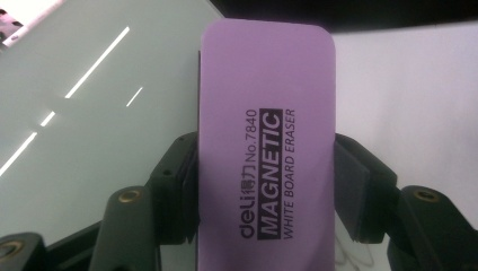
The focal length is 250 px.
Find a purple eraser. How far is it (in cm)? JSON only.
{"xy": [267, 93], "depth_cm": 8.2}
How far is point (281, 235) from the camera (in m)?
0.078
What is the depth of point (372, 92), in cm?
33.6
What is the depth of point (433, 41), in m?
0.339
